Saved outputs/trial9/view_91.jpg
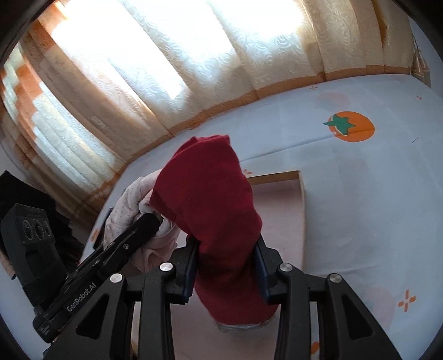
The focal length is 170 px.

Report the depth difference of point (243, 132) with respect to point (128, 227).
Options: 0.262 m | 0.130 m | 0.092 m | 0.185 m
0.185 m
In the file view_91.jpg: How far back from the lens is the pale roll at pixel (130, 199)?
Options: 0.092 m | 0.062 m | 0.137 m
0.137 m
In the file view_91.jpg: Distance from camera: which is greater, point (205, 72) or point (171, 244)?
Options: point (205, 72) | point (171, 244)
point (205, 72)
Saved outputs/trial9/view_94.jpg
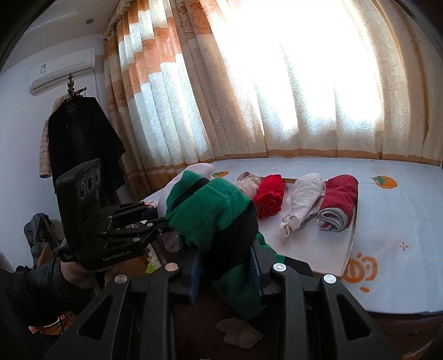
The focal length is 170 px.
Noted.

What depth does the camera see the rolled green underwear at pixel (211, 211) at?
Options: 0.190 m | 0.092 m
0.092 m
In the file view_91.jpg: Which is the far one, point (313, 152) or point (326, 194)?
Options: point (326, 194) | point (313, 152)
point (313, 152)
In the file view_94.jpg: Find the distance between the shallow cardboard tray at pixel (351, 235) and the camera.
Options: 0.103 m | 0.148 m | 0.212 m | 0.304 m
0.212 m
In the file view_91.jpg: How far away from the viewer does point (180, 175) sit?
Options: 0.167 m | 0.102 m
0.102 m
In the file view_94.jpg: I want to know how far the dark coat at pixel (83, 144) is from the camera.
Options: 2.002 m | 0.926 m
0.926 m
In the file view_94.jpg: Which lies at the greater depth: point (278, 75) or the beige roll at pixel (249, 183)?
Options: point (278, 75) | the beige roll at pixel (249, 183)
point (278, 75)
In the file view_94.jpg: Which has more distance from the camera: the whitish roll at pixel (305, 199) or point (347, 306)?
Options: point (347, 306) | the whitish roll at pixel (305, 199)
the whitish roll at pixel (305, 199)
